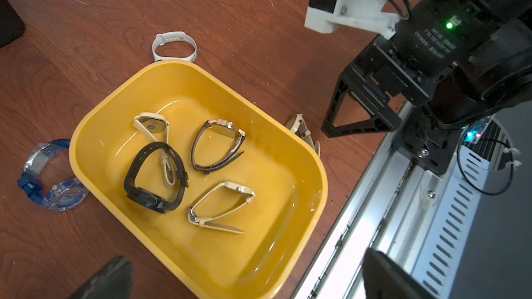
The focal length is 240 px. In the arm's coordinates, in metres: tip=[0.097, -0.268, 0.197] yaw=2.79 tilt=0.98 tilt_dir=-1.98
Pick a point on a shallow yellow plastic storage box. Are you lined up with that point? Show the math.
Shallow yellow plastic storage box: pixel (235, 269)
Going straight down, the gripper lands at: (235, 263)
Gap right in the image ≈ -0.001 m
Gap up in the image ≈ -0.004 m
Image right, in the arm's axes = (cos(yaw), sin(yaw)) = (cos(2.79), sin(2.79)) = (-0.939, 0.344)
Image up, in the arm's axes = (-sin(yaw), cos(yaw)) = (-0.344, -0.939)
Move = gap right × image right + gap up × image up = -0.001 × (-0.939, 0.344) + (-0.004) × (-0.344, -0.939) = (0.002, 0.003) m
New position = tip + move = (0.097, -0.268) + (0.002, 0.003) = (0.099, -0.265) m
Distance to move = √(0.002² + 0.003²) = 0.004 m
Lined up (within 0.02 m)? 0.004 < 0.02, so yes
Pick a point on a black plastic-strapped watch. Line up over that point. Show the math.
Black plastic-strapped watch: pixel (145, 198)
Going straight down, the gripper lands at: (235, 263)
Gap right in the image ≈ -0.096 m
Gap up in the image ≈ 0.055 m
Image right, in the arm's axes = (cos(yaw), sin(yaw)) = (cos(2.79), sin(2.79)) = (-0.939, 0.344)
Image up, in the arm's axes = (-sin(yaw), cos(yaw)) = (-0.344, -0.939)
Move = gap right × image right + gap up × image up = -0.096 × (-0.939, 0.344) + 0.055 × (-0.344, -0.939) = (0.071, -0.085) m
New position = tip + move = (0.097, -0.268) + (0.071, -0.085) = (0.168, -0.353) m
Distance to move = √(0.071² + (-0.085)²) = 0.111 m
Lined up before moving (within 0.02 m)? 0.111 ≥ 0.02, so no
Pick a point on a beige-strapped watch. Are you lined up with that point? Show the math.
Beige-strapped watch: pixel (150, 122)
Going straight down, the gripper lands at: (235, 263)
Gap right in the image ≈ -0.113 m
Gap up in the image ≈ 0.148 m
Image right, in the arm's axes = (cos(yaw), sin(yaw)) = (cos(2.79), sin(2.79)) = (-0.939, 0.344)
Image up, in the arm's axes = (-sin(yaw), cos(yaw)) = (-0.344, -0.939)
Move = gap right × image right + gap up × image up = -0.113 × (-0.939, 0.344) + 0.148 × (-0.344, -0.939) = (0.055, -0.178) m
New position = tip + move = (0.097, -0.268) + (0.055, -0.178) = (0.152, -0.446) m
Distance to move = √(0.055² + (-0.178)²) = 0.186 m
Lined up (within 0.02 m)? 0.186 ≥ 0.02, so no
